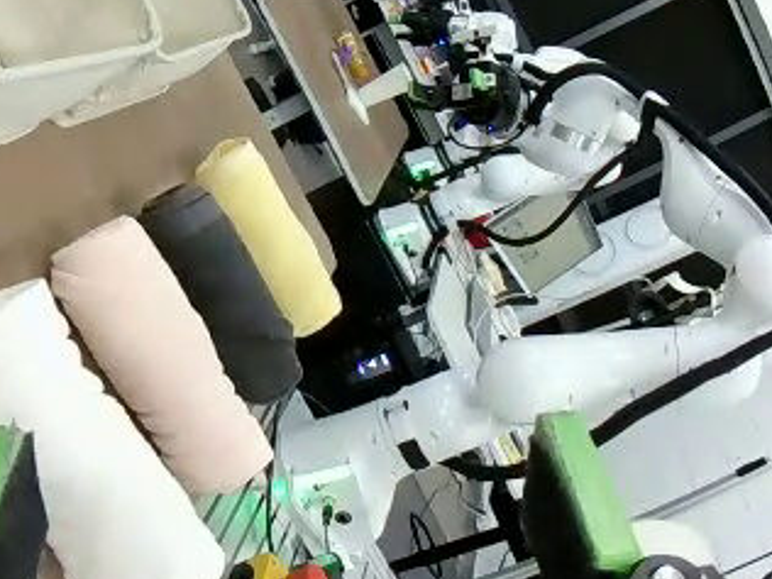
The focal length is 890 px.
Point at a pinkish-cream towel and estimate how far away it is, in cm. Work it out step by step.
Position in the image: (145, 335)
Endpoints: (84, 238), (240, 484)
Size in pixels = sqrt((240 - 84)**2 + (484 - 238)**2) = 291 px
True size ~ 20.6 cm
Depth = focal length * true size / size in pixels = 890 * 20.6 / 291 = 63.0 cm
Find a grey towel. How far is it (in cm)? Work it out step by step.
Position in the image: (184, 221)
Endpoints: (169, 192), (284, 394)
Size in pixels = sqrt((284 - 169)**2 + (394 - 192)**2) = 232 px
True size ~ 20.1 cm
Depth = focal length * true size / size in pixels = 890 * 20.1 / 232 = 77.1 cm
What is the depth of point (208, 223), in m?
0.740
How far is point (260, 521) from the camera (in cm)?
101.2
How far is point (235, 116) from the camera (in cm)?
115.9
